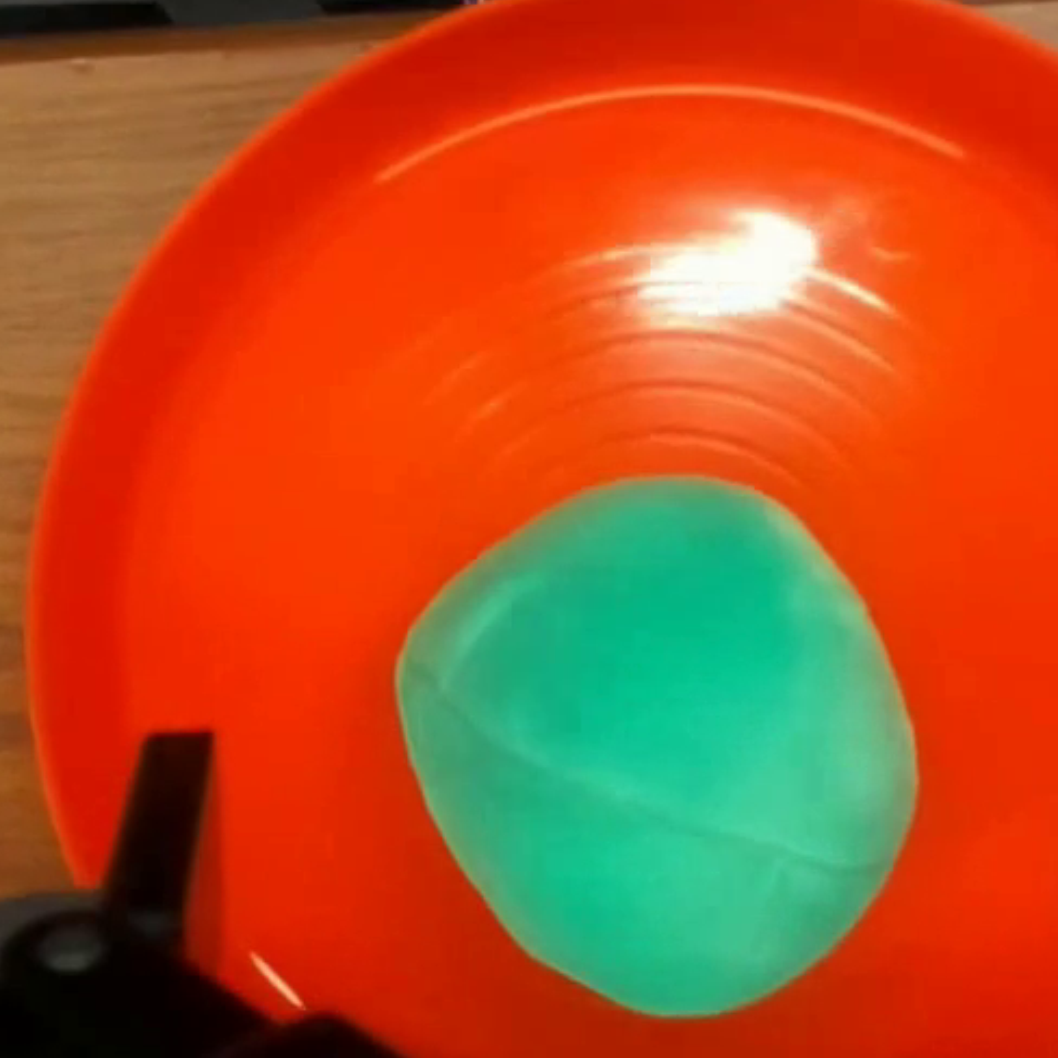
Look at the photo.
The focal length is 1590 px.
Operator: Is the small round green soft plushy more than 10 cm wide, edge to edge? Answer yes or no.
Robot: No.
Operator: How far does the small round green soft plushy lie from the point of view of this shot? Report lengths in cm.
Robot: Around 18.1 cm.
